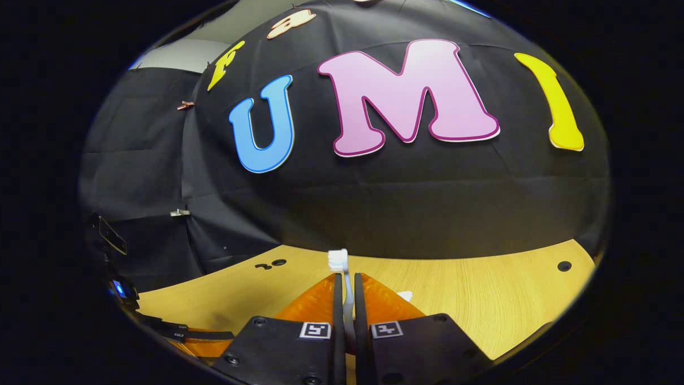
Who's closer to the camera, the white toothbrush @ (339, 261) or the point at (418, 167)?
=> The white toothbrush @ (339, 261).
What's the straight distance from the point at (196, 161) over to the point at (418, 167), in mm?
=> Approx. 899 mm.
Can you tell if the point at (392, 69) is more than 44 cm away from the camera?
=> No.
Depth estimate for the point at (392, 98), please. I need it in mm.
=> Approx. 294 mm.
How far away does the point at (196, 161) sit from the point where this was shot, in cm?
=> Approx. 63 cm.
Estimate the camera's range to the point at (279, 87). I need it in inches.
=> Approx. 16 in.
